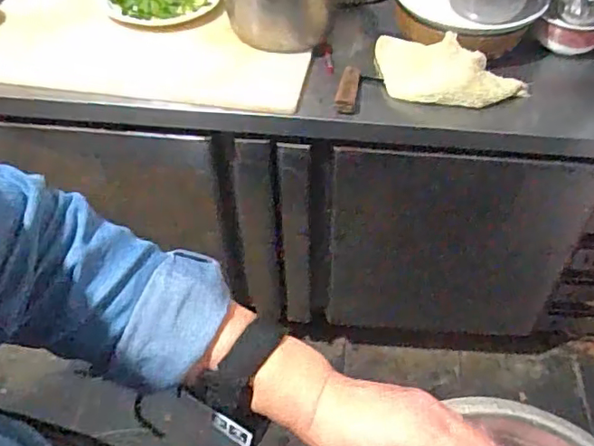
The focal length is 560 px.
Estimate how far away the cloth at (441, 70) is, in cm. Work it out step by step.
Edges: (377, 71), (527, 85)
True size ≈ 25.7 cm
Size in the image = √((527 - 377)² + (85 - 71)²) = 151 px
Depth = focal length × true size / size in the image = 560 × 25.7 / 151 = 95.3 cm
